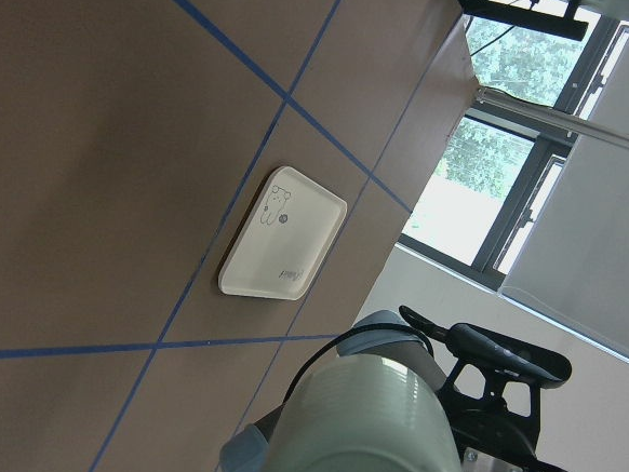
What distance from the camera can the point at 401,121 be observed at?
1.064 m

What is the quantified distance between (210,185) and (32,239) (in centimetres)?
22.8

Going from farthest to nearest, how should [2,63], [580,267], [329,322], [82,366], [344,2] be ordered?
[580,267] → [329,322] → [344,2] → [82,366] → [2,63]

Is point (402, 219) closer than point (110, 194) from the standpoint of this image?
No

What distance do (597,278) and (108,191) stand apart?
2204 millimetres

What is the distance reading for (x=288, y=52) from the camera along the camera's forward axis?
0.660 m

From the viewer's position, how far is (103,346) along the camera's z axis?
2.057ft

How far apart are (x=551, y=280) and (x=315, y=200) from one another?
1756 mm

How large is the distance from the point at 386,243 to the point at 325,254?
33.5cm

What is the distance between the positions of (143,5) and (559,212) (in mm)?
2218

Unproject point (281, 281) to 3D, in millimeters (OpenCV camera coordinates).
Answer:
(-62, 85, 939)

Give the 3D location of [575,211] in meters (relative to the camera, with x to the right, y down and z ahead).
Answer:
(1.176, -0.112, 2.241)

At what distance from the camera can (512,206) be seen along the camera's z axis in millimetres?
2557

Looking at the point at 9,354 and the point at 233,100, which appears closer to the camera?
the point at 9,354

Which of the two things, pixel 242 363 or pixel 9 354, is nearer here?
pixel 9 354

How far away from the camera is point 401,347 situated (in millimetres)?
498

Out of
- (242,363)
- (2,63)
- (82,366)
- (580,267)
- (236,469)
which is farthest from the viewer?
(580,267)

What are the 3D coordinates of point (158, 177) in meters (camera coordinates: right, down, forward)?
(-0.178, -0.067, 0.574)

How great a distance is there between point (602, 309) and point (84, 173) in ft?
7.370

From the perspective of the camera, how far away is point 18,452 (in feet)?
1.938

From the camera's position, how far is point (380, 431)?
5.26 inches

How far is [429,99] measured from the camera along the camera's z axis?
113.1cm

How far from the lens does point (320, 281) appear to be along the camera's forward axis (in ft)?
3.589
